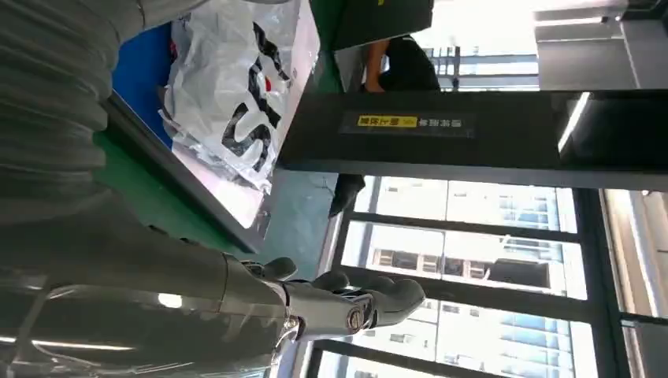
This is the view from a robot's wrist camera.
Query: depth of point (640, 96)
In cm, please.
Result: 41.1 cm
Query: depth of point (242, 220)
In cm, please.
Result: 39.5 cm
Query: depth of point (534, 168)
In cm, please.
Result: 40.0 cm
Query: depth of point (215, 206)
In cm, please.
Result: 34.4 cm
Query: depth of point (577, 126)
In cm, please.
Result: 40.9 cm
